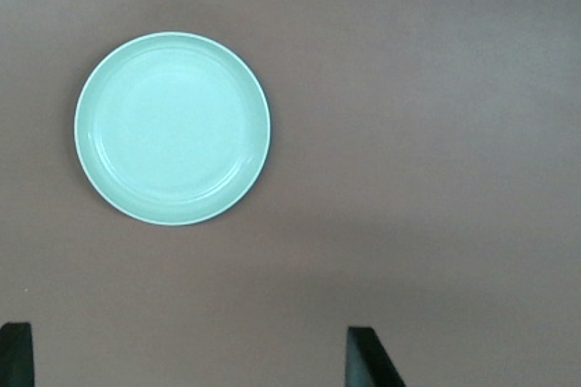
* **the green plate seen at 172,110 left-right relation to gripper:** Left.
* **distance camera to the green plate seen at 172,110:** 22.1 inches.
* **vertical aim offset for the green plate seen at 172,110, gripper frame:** Up 1.9 inches.
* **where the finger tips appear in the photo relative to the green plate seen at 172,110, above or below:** Below.
